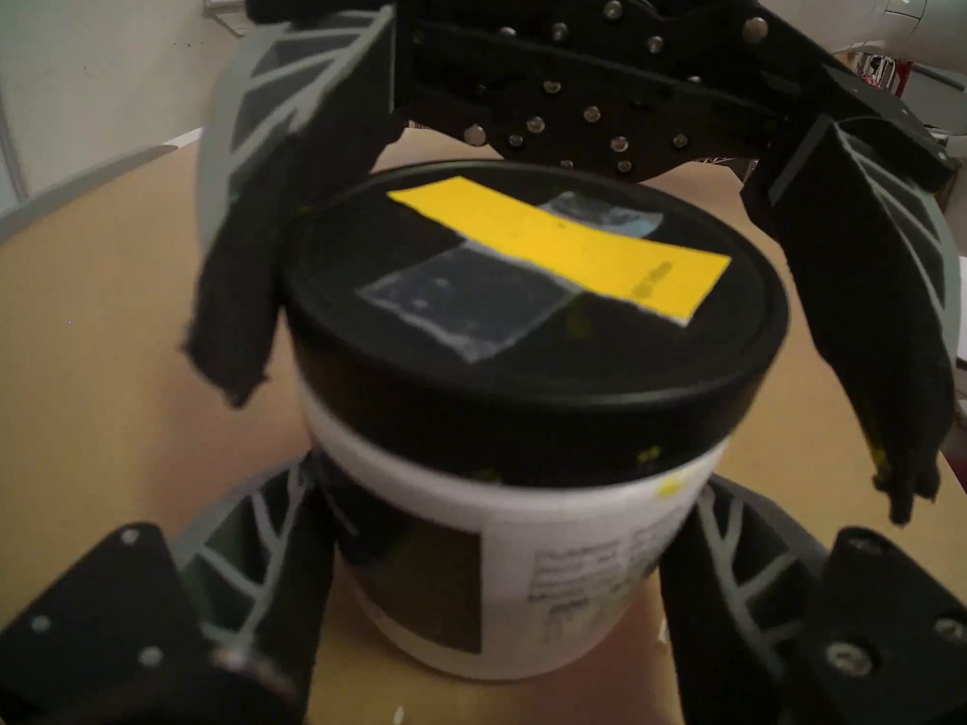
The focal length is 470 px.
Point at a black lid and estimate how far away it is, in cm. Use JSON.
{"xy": [609, 393], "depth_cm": 5.0}
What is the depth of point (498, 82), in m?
0.120
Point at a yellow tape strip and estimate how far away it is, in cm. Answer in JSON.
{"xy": [656, 276], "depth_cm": 6.8}
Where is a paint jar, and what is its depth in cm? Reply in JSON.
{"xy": [523, 430], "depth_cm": 5.1}
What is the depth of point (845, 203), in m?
0.088
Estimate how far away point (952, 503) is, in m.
0.130
